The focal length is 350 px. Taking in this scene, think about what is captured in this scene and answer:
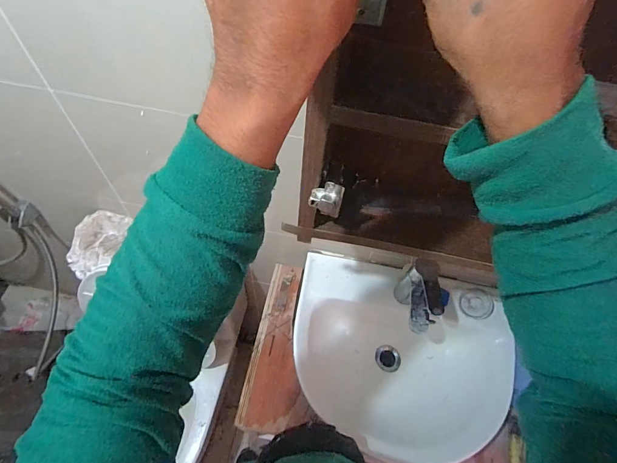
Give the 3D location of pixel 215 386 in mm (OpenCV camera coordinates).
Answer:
(-262, 436, 973)

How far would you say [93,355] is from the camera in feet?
0.707

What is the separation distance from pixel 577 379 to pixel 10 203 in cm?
110.9

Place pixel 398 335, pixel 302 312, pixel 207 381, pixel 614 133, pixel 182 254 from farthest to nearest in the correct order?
pixel 207 381 → pixel 398 335 → pixel 302 312 → pixel 614 133 → pixel 182 254

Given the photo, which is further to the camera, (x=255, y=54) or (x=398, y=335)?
(x=398, y=335)

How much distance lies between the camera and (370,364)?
797 millimetres

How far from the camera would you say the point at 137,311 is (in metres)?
0.215

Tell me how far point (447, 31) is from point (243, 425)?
2.386 ft

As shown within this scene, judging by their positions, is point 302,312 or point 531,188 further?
point 302,312

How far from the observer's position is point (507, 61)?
16.2cm

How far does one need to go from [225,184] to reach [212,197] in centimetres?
1.2

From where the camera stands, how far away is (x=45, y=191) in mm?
989

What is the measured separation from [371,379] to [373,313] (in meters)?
0.151

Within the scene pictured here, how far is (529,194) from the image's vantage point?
0.189 metres

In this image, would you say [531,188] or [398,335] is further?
[398,335]

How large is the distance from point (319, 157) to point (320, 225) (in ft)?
0.463

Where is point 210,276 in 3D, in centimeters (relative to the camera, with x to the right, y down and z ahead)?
(-6.3, 2.9, 22.3)

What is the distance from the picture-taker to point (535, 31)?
154 mm

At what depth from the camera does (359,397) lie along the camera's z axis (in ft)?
2.477

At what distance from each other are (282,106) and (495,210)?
0.473ft

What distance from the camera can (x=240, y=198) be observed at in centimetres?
20.6

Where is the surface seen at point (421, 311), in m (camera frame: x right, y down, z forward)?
(0.217, 0.154, 0.667)

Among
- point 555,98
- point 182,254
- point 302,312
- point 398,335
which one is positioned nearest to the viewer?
point 555,98
